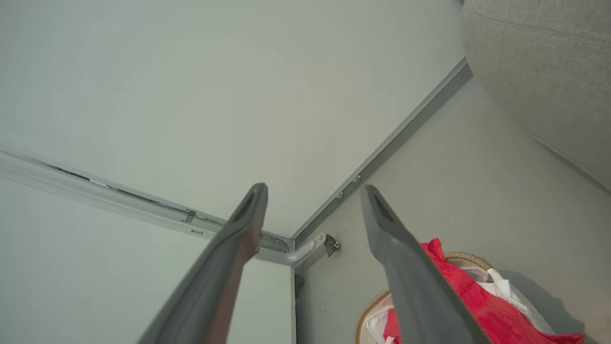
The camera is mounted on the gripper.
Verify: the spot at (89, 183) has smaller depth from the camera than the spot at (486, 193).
No.
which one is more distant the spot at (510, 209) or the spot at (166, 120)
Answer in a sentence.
That would be the spot at (166, 120).
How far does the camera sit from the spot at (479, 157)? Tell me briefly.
Close to 50.0 cm.
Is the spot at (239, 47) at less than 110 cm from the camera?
Yes.
